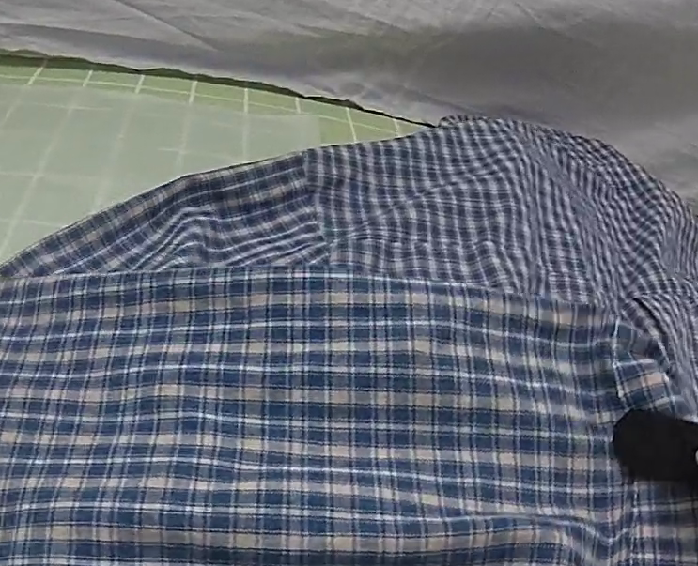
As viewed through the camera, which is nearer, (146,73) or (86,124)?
(86,124)

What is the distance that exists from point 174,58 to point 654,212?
36.2 centimetres

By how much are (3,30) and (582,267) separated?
43.3 centimetres

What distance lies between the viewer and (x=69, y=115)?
0.415 metres

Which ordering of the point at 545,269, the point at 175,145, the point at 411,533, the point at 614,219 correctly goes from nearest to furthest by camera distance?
1. the point at 411,533
2. the point at 545,269
3. the point at 175,145
4. the point at 614,219

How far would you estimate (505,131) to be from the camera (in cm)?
44.3

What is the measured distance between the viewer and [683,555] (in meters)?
0.180

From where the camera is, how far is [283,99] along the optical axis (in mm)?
512

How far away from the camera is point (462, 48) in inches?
20.75

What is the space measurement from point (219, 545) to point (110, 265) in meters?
0.162

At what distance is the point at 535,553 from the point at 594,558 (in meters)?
0.023

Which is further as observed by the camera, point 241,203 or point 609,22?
point 609,22

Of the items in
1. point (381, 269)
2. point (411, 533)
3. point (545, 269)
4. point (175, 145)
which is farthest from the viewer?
point (175, 145)

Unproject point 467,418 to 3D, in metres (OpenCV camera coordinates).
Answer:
(0.036, 0.039, 0.206)

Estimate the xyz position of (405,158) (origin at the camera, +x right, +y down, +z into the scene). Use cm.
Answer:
(3.4, -7.3, 40.5)

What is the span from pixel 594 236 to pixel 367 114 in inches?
7.82

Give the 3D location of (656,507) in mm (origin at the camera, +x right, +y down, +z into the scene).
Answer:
(93, 59, 187)

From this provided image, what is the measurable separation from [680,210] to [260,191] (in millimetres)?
321

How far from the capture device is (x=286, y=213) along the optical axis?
1.181ft

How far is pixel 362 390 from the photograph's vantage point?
0.691ft

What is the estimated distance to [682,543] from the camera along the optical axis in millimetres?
181

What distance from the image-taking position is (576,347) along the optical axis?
219 millimetres

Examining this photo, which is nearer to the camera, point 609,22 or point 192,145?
point 192,145
